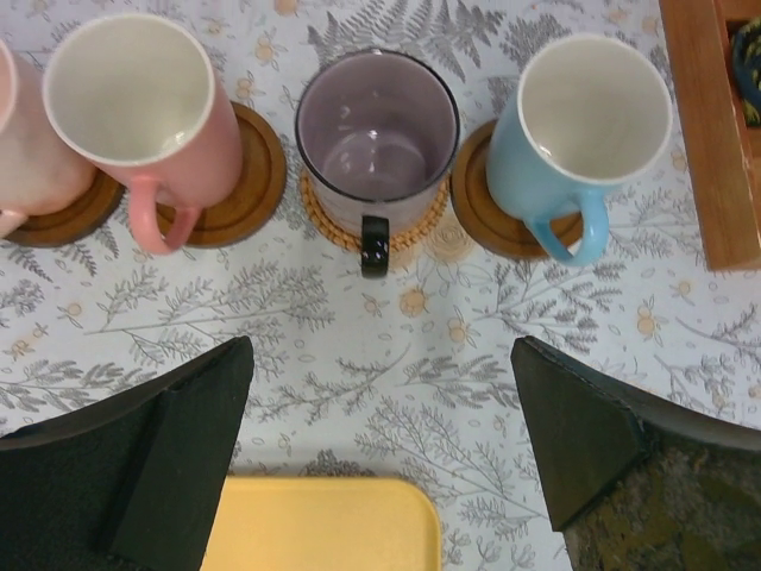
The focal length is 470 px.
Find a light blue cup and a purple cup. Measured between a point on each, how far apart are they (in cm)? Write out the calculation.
Light blue cup: pixel (585, 121), depth ~ 28.8 cm
Purple cup: pixel (376, 113), depth ~ 30.4 cm
Gap in the image plane ~ 13.1 cm
Depth gap = 30.4 - 28.8 = 1.6 cm
Distance = sqrt(gap in the image plane**2 + depth gap**2) = sqrt(13.1**2 + 1.6**2) = 13.2 cm
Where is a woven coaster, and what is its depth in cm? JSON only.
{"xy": [337, 234], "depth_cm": 32.7}
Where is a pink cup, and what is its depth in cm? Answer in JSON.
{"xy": [136, 100], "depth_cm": 27.6}
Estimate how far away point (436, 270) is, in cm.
33.3
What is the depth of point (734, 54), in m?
0.312
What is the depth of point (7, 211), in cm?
28.9
